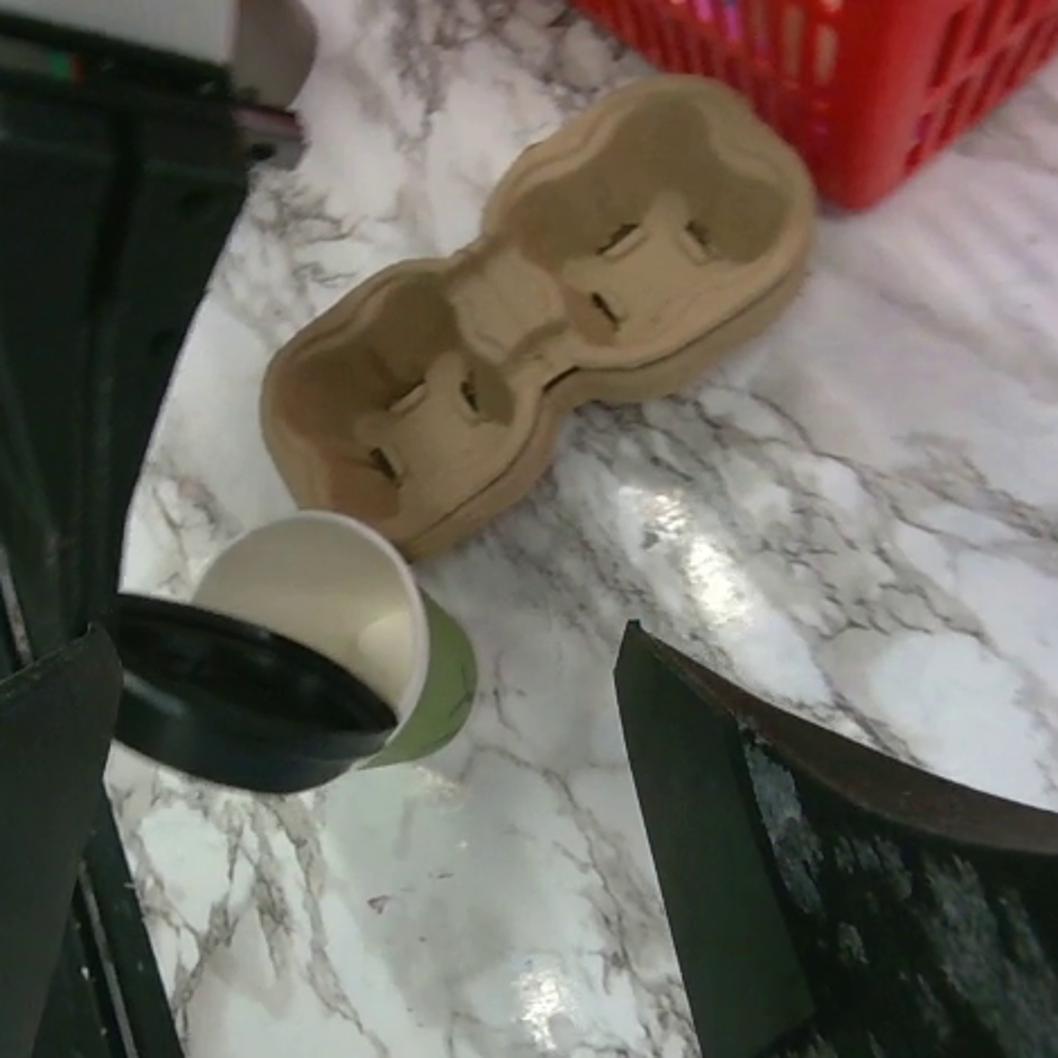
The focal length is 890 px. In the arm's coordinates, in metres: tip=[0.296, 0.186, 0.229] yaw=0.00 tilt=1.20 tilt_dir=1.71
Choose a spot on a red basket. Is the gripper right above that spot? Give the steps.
Red basket: pixel (867, 84)
Going straight down, the gripper lands at: (580, 751)
Gap right in the image ≈ 0.121 m
Gap up in the image ≈ 0.190 m
Image right, in the arm's axes = (cos(yaw), sin(yaw)) = (cos(0.00), sin(0.00)) = (1.000, 0.000)
Image up, in the arm's axes = (-sin(yaw), cos(yaw)) = (0.000, 1.000)
Move = gap right × image right + gap up × image up = 0.121 × (1.000, 0.000) + 0.190 × (0.000, 1.000) = (0.121, 0.190) m
Goal = tip + move = (0.296, 0.186) + (0.121, 0.190) = (0.417, 0.376) m
Length of the move = √(0.121² + 0.190²) = 0.225 m
Lined up (within 0.02 m)? 0.225 ≥ 0.02, so no
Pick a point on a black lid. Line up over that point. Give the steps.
Black lid: pixel (196, 719)
Going straight down, the gripper lands at: (580, 751)
Gap right in the image ≈ -0.054 m
Gap up in the image ≈ -0.003 m
Image right, in the arm's axes = (cos(yaw), sin(yaw)) = (cos(0.00), sin(0.00)) = (1.000, 0.000)
Image up, in the arm's axes = (-sin(yaw), cos(yaw)) = (0.000, 1.000)
Move = gap right × image right + gap up × image up = -0.054 × (1.000, 0.000) + (-0.003) × (0.000, 1.000) = (-0.054, -0.003) m
Goal = tip + move = (0.296, 0.186) + (-0.054, -0.003) = (0.242, 0.183) m
Length of the move = √((-0.054)² + (-0.003)²) = 0.054 m
Already lined up (within 0.02 m)? 0.054 ≥ 0.02, so no
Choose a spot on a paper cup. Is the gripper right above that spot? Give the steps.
Paper cup: pixel (311, 575)
Going straight down, the gripper lands at: (580, 751)
Gap right in the image ≈ -0.070 m
Gap up in the image ≈ 0.055 m
Image right, in the arm's axes = (cos(yaw), sin(yaw)) = (cos(0.00), sin(0.00)) = (1.000, 0.000)
Image up, in the arm's axes = (-sin(yaw), cos(yaw)) = (0.000, 1.000)
Move = gap right × image right + gap up × image up = -0.070 × (1.000, 0.000) + 0.055 × (0.000, 1.000) = (-0.070, 0.055) m
Goal = tip + move = (0.296, 0.186) + (-0.070, 0.055) = (0.226, 0.241) m
Length of the move = √((-0.070)² + 0.055²) = 0.089 m
Lined up (within 0.02 m)? 0.089 ≥ 0.02, so no
